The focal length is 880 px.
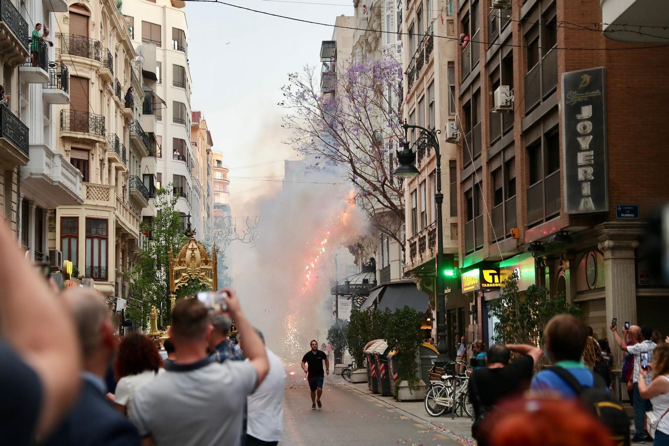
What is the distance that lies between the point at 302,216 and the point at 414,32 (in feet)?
123

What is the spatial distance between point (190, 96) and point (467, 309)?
4957 cm

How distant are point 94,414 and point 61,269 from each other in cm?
2656

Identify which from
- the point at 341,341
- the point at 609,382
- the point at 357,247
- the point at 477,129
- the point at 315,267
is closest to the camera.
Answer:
the point at 609,382

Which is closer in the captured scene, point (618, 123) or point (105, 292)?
point (618, 123)

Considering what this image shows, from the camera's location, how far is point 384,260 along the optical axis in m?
49.6

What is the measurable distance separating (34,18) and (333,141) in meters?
16.4

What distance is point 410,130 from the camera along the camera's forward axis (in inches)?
1448

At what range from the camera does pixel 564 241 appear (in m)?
20.2

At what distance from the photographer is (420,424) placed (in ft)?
57.0

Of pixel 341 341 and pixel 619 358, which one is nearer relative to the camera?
pixel 619 358

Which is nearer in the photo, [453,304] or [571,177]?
[571,177]

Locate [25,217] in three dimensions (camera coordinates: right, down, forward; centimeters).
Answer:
(-939, -16, 2669)

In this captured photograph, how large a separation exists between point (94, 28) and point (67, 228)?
884cm

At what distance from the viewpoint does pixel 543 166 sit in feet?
69.9

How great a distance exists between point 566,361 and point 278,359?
2885mm

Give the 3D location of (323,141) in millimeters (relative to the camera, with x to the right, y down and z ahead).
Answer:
(-454, -3321, 35562)

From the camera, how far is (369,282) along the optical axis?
53719 mm

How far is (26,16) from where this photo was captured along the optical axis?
25141 mm

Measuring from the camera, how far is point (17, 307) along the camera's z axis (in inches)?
68.9

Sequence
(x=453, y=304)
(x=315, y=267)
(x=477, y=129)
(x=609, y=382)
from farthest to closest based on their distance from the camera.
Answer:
(x=315, y=267) > (x=453, y=304) > (x=477, y=129) > (x=609, y=382)

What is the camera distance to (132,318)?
123ft

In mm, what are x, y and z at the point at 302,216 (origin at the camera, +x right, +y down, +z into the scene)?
(-2630, -545, 71500)
